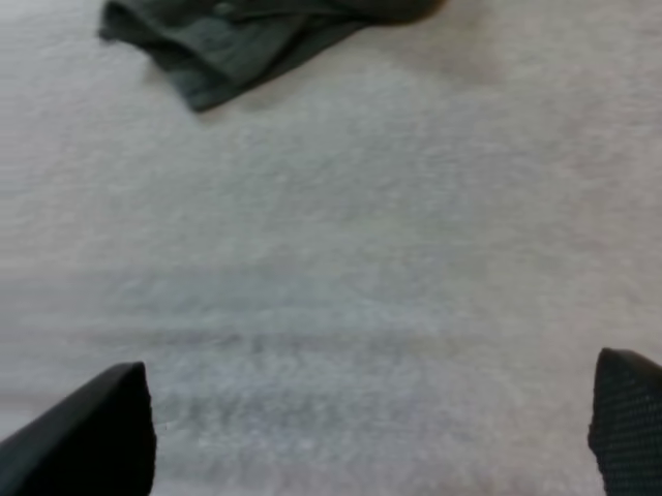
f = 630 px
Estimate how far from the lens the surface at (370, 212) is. 0.379 metres, roughly.
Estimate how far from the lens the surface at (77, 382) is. 0.365 metres, roughly.
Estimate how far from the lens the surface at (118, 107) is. 0.493 metres, roughly.
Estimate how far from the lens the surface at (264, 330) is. 0.353 metres, roughly.
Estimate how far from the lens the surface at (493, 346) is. 0.316 metres, roughly.
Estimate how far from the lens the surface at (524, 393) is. 0.300 metres, roughly.
